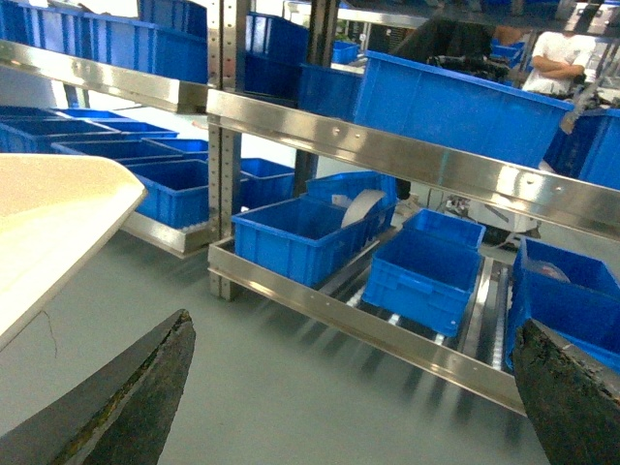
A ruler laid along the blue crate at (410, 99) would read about 44.6 centimetres.
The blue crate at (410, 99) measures 15.7 centimetres across.
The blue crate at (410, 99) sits 92.1 centimetres from the camera.
